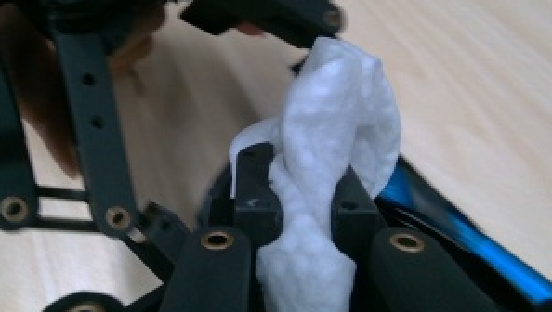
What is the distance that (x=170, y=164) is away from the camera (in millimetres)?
158

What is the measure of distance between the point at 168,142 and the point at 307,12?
0.08 meters

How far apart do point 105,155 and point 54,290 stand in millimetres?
66

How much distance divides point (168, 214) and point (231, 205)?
0.02 meters

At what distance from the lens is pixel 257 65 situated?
19.0 cm

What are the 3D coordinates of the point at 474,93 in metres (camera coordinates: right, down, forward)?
(0.087, -0.027, 0.183)

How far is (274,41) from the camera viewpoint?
0.20 metres

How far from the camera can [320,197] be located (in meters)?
0.08

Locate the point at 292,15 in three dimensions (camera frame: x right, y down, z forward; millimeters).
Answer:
(5, -41, 118)

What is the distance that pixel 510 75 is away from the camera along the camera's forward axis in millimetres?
190

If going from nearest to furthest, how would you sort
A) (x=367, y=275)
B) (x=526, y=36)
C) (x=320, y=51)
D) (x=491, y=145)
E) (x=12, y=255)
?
(x=367, y=275), (x=320, y=51), (x=12, y=255), (x=491, y=145), (x=526, y=36)

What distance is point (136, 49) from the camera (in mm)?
152

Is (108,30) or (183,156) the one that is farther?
(183,156)

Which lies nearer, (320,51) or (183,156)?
(320,51)

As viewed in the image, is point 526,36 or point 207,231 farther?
point 526,36

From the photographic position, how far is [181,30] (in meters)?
0.20

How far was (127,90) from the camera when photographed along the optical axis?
179 millimetres

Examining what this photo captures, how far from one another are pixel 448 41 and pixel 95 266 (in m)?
0.19

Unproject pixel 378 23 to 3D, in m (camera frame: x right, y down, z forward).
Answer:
(0.052, -0.068, 0.208)

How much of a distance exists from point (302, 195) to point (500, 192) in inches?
4.21

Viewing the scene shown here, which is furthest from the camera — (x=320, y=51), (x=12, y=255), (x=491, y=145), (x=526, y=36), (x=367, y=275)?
(x=526, y=36)

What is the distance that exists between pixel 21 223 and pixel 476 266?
0.10 m

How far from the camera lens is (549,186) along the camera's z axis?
15.8 cm
